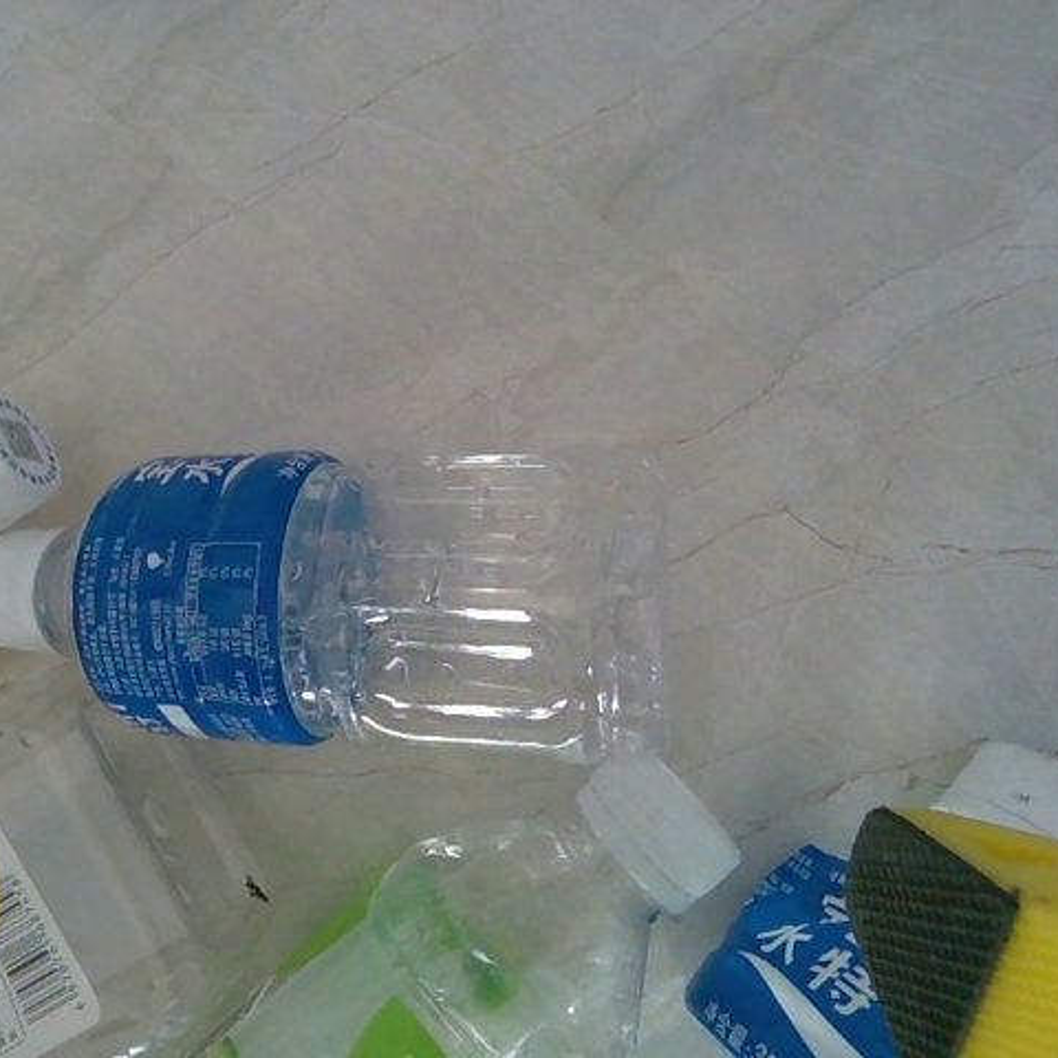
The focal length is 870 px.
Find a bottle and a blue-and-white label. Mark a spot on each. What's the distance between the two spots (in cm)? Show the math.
Bottle: at (281, 596), depth: about 16.4 cm
Blue-and-white label: at (179, 629), depth: about 16.8 cm
Gap across the image: about 2.1 cm
Depth gap = 16.8 - 16.4 = 0.4 cm
Distance = sqrt(gap across the image^2 + depth gap^2) = sqrt(2.1^2 + 0.4^2) = 2.1 cm
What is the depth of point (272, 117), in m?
0.234
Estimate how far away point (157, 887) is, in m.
0.195
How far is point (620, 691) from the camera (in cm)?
15.5
